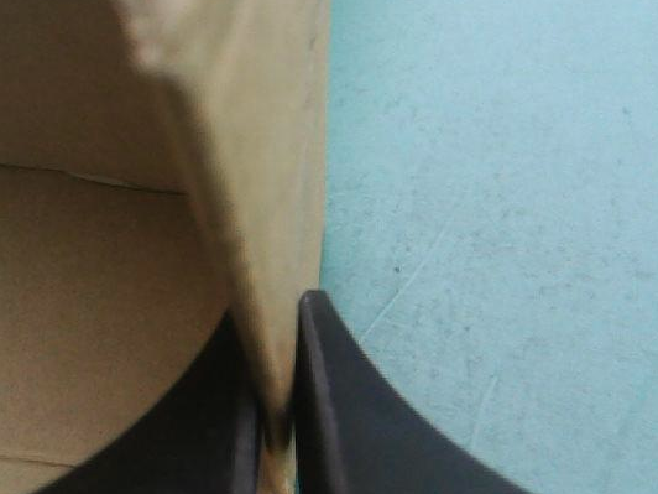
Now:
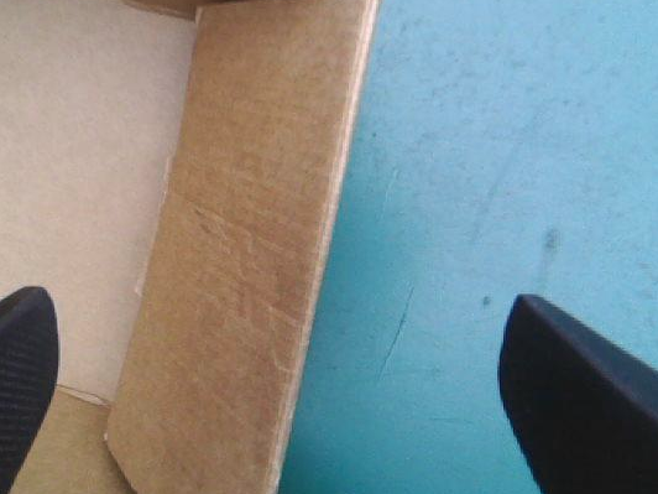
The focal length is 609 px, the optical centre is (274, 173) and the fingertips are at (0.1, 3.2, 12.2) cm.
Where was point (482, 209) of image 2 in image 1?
[612, 453]
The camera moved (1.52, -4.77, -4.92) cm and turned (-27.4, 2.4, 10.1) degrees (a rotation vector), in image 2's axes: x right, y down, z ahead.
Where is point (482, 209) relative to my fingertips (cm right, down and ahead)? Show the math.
In image 1: (612, 453)
Lens distortion: small
With the camera's turn undone = (612, 453) rotated by (27.4, -2.4, -10.1) degrees = (572, 89)
Shift in y = 89 − 209 = -120 px
Pixels from centre = 89 − 173 = -84 px
Depth = (focal length × move down − pixels from centre × move ahead) / shift = (609 × (-4.77) − (-84) × (-4.92)) / (-120) = (-2904.93 − 413.28) / (-120) = -3318.21 / (-120) = 27.7 cm
Right of the camera = (x − centre x) × depth / focal length = (482 − 274) × 27.7 / 609 = 9.5 cm
Down from the camera = (y − centre y) × depth / focal length = (209 − 173) × 27.7 / 609 = 1.6 cm
Offset = (right, down, depth) − fingertips = (9.5, 1.6, 27.7) − (0.1, 3.2, 12.2) = (9.4, -1.6, 15.5) cm
Would the fingertips close on that exact spot? no
